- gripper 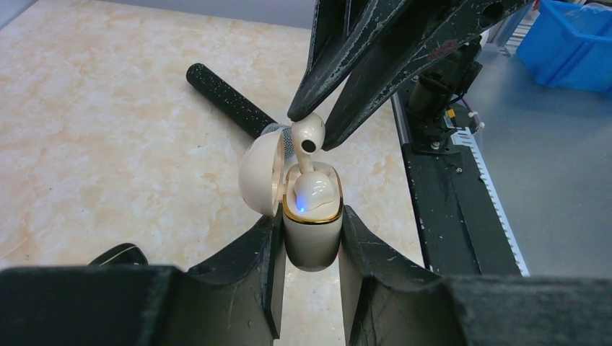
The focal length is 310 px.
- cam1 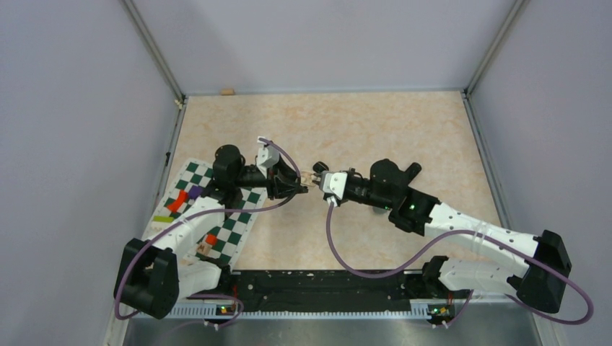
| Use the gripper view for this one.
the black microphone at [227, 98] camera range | 46.5 cm. |
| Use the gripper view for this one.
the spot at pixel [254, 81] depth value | 55.3 cm. |
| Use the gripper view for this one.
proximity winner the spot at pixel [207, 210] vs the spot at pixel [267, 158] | The spot at pixel [267, 158]. |
